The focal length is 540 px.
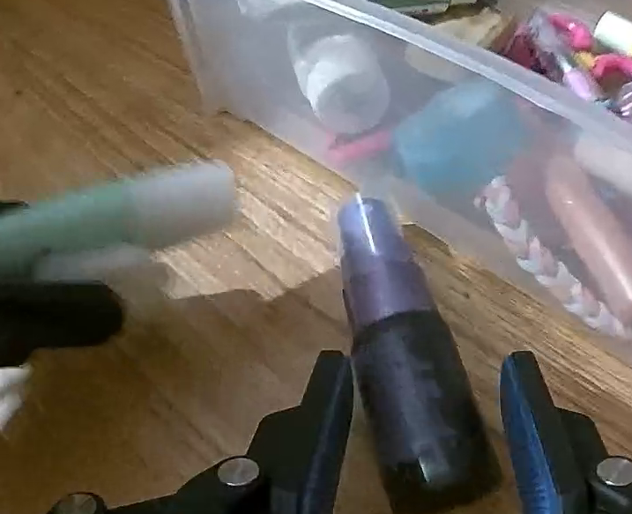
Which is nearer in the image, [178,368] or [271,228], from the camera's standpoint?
[178,368]

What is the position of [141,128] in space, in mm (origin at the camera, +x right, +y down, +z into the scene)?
(-72, -51, 210)

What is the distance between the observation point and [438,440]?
104 mm

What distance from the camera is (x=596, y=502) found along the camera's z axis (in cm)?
6.8

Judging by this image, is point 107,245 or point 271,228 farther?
point 271,228

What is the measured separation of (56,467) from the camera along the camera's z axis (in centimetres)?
13.9

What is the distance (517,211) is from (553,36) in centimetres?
10.4

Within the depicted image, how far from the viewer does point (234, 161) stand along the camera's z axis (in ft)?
0.633

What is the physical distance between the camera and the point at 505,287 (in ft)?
0.497

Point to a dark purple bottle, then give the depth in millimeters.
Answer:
[406,356], 119 millimeters

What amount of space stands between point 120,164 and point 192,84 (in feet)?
0.158

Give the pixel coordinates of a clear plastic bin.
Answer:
(609, 109)

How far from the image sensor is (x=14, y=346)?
0.348ft

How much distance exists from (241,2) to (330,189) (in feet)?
0.226

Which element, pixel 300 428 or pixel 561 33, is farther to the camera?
pixel 561 33

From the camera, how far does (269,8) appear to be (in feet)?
0.429

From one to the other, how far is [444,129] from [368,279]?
42 mm

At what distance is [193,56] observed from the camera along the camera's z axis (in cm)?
18.2

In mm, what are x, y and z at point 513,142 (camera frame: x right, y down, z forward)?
(40, -24, 105)
